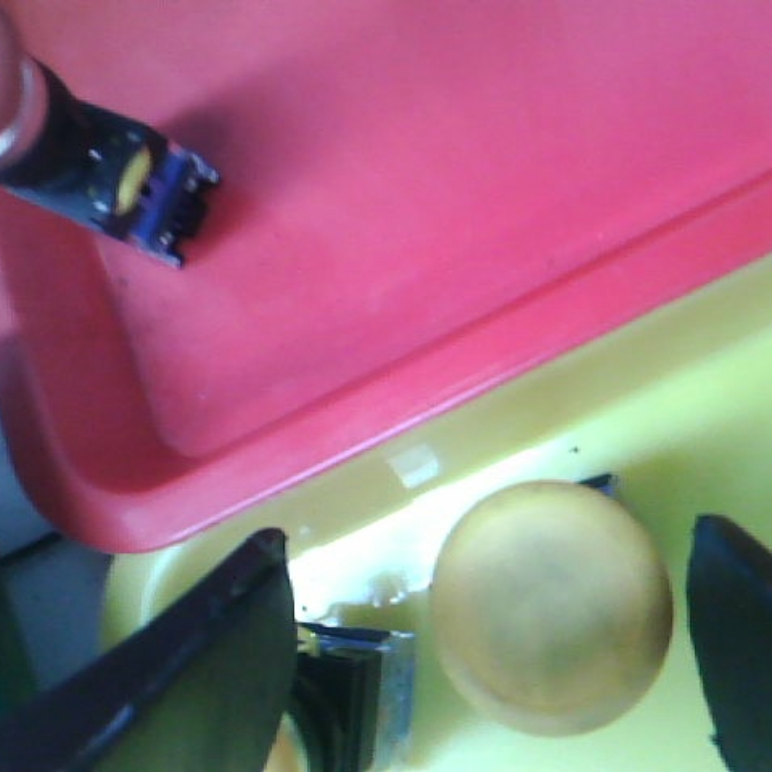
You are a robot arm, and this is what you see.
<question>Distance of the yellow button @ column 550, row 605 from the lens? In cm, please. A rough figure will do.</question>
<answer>12 centimeters.</answer>
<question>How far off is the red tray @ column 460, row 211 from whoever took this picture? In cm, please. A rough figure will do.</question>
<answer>21 centimeters.</answer>
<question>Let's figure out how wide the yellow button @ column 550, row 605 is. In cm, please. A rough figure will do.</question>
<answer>4 centimeters.</answer>
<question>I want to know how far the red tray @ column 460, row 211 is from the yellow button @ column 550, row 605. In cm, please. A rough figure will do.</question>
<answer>12 centimeters.</answer>
